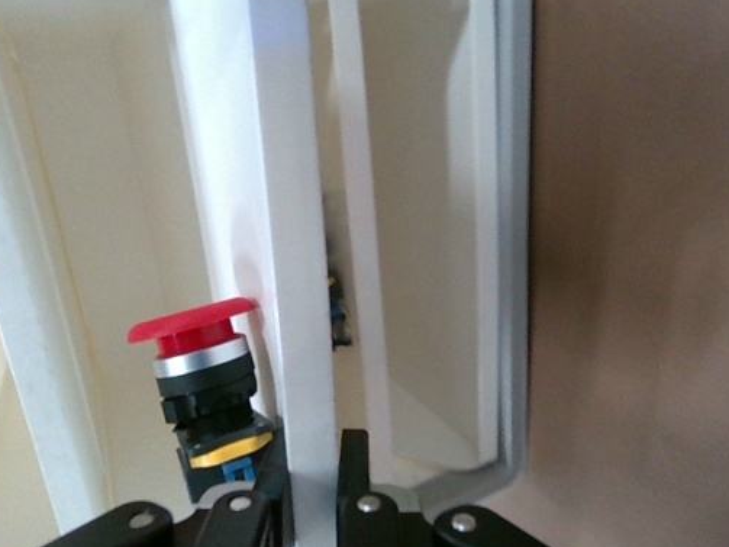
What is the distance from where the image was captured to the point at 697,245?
7.89 inches

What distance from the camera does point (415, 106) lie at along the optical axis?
30.3 cm

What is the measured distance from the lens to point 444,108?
280mm

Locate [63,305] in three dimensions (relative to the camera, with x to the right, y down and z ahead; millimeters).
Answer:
(-113, 12, 207)

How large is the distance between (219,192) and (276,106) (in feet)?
0.207

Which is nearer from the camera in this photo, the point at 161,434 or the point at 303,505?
the point at 303,505

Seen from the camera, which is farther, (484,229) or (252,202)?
(484,229)

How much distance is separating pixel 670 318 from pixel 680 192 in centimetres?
4.8

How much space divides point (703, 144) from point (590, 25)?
6.8 centimetres

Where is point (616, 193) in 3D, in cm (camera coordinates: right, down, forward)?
(10.2, -3.2, 22.7)

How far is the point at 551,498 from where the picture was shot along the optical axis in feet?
0.989

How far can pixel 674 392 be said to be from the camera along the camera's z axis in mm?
220

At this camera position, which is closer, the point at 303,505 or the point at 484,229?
the point at 303,505

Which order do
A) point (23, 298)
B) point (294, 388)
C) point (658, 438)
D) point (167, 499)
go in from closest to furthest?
1. point (294, 388)
2. point (23, 298)
3. point (658, 438)
4. point (167, 499)

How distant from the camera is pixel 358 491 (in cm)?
12.6

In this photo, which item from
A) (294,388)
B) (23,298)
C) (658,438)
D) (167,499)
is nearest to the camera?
(294,388)

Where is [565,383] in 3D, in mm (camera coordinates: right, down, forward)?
(98, 54, 275)

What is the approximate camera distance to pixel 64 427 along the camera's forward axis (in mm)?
196

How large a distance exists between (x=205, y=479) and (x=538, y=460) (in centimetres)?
21.7

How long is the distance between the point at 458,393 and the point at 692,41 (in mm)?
206

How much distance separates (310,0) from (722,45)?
0.149 m

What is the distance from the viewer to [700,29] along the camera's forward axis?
18.5 cm

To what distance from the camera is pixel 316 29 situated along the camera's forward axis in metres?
0.230
